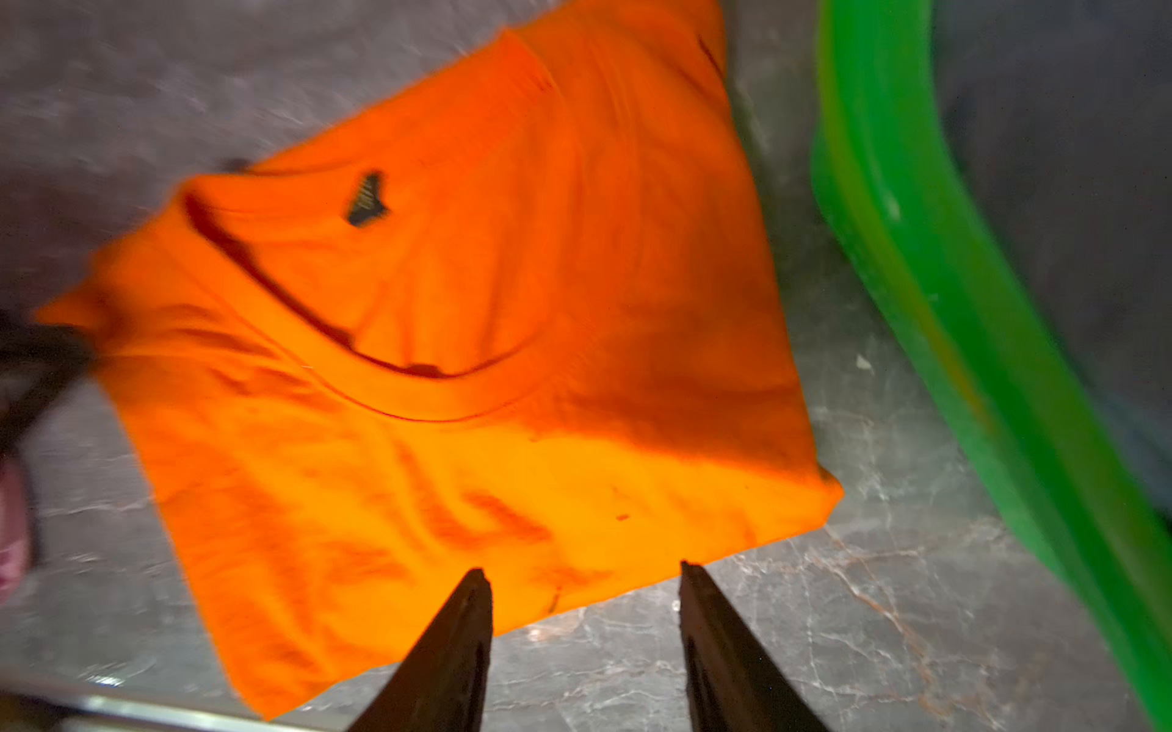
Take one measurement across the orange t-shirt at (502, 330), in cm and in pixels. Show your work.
True size ≈ 27.4 cm
Edge pixels: (140, 456), (765, 240)
Size in the image = √((765 - 140)² + (456 - 240)²) = 661 px
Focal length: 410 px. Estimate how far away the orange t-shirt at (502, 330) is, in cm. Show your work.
Depth = focal length · true size / size in the image = 410 · 27.4 / 661 = 17.0 cm
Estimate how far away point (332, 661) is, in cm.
18.3
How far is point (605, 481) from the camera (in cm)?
16.1
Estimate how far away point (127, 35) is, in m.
0.171
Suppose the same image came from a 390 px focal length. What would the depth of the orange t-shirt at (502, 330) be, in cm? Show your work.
Depth = focal length · true size / size in the image = 390 · 27.4 / 661 = 16.2 cm
